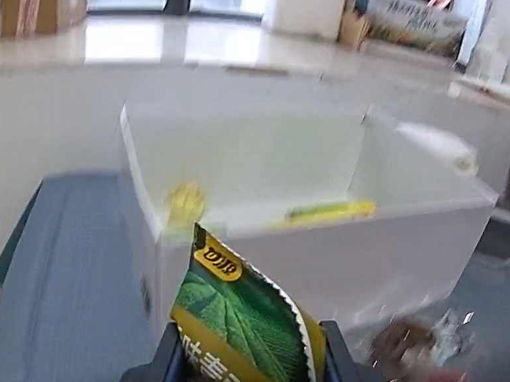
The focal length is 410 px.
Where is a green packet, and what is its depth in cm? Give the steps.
Location: (254, 350)
Opposite edges: (182, 343), (300, 309)
Apparent span = √((300 − 182)² + (343 − 309)²) = 123 px
True span ≈ 3.3 cm
Distance = focal length × true span ÷ apparent span = 410 × 3.3 ÷ 123 = 11.0 cm
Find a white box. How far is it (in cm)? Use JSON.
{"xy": [258, 166], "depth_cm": 43.9}
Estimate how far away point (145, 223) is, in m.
0.23
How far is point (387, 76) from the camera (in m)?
0.62
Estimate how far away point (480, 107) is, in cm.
63.8
